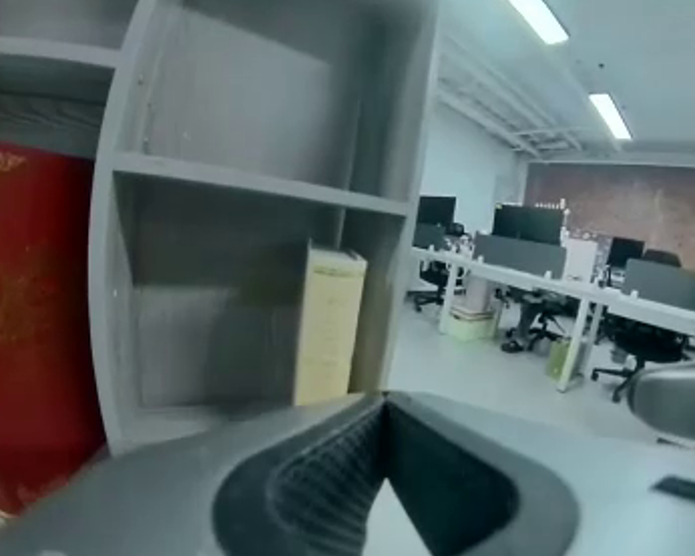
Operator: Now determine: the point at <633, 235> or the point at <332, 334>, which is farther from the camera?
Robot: The point at <633, 235>
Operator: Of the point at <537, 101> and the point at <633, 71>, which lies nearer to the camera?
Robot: The point at <633, 71>
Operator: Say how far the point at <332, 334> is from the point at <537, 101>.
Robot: 3.98 metres
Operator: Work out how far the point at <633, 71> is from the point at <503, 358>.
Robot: 2.95 metres
